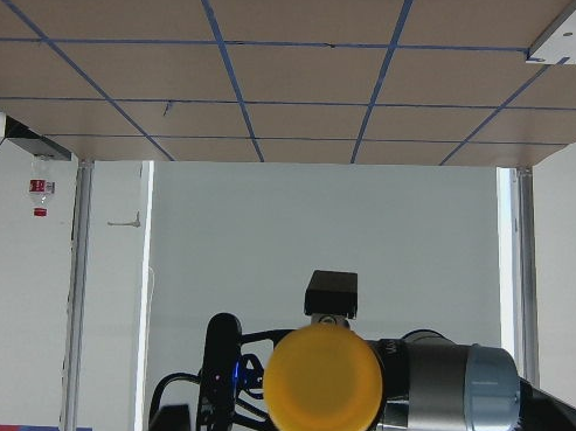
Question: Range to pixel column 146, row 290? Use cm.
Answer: Approx. 258.1cm

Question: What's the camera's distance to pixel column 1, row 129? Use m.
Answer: Approx. 1.293m

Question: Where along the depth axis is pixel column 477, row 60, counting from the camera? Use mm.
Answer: Approx. 788mm

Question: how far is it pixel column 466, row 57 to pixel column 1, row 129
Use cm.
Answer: Approx. 105.7cm

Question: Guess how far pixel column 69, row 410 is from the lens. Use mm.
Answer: Approx. 1368mm

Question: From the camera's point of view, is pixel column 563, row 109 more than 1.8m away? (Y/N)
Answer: N

